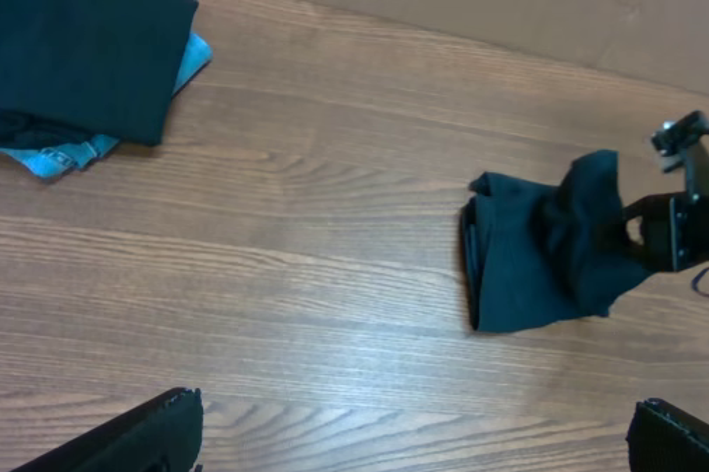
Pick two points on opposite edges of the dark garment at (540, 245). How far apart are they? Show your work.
Actual span ≈ 17.3 cm
Opposite edges: (466, 260), (624, 229)
Span in the image = √((624 − 466)² + (260 − 229)²) = 161 px
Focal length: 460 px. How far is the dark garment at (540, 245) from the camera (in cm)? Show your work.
Distance from the camera = focal length × actual span ÷ span in the image = 460 × 17.3 ÷ 161 = 49.4 cm
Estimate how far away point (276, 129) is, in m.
0.555
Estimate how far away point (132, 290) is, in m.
0.453
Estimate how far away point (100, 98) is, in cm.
44.3
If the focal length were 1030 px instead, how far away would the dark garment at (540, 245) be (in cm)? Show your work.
Distance from the camera = focal length × actual span ÷ span in the image = 1030 × 17.3 ÷ 161 = 110.7 cm
